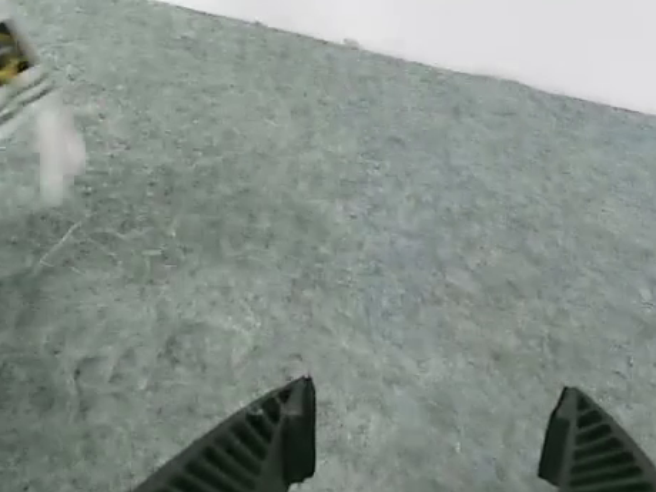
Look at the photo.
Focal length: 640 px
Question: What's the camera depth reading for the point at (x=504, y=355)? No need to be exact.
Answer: 35 centimetres

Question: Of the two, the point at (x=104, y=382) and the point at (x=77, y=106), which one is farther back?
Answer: The point at (x=77, y=106)

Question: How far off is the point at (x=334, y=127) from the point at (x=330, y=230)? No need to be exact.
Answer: 10 centimetres

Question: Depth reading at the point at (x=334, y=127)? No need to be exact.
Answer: 46 centimetres

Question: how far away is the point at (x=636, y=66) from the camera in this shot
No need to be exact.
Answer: 52 centimetres

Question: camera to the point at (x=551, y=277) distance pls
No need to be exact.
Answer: 39 centimetres

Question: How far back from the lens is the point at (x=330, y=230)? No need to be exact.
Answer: 39 centimetres

